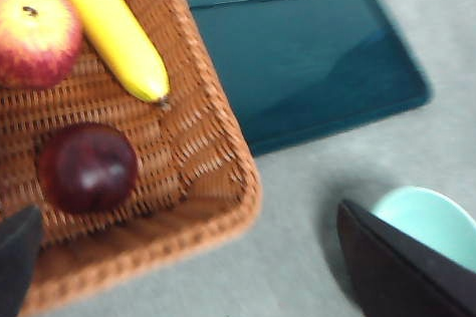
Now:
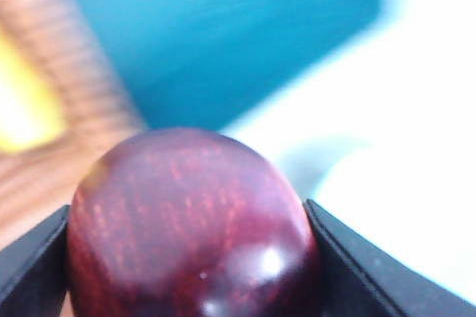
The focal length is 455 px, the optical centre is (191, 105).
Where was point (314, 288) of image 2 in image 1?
on the gripper
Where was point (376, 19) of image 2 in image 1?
[422, 105]
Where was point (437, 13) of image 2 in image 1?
[471, 117]
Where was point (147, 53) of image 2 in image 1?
[243, 74]
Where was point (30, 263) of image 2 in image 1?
on the gripper
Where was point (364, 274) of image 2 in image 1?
on the gripper
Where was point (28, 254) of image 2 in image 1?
on the gripper
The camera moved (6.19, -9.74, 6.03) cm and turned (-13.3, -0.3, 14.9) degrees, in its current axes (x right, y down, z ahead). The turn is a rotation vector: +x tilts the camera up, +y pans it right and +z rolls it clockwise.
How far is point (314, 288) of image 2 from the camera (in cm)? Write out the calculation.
In image 1: it moves with the camera, so can't triangulate
Depth by eye ≈ 9.6 cm
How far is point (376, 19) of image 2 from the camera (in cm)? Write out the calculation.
In image 1: (422, 105)
Lens distortion: small
With the camera's turn undone = (422, 105) rotated by (13.3, 0.3, -14.9) degrees = (413, -65)
Parallax in y = -65 − 19 = -84 px
Pixels from centre = -65 − 105 = -170 px
Depth = (focal length × move down − pixels from centre × move ahead) / parallax = (455 × (-9.74) − (-170) × 6.03) / (-84) = (-4431.7 − (-1025.1)) / (-84) = -3406.6 / (-84) = 40.6 cm
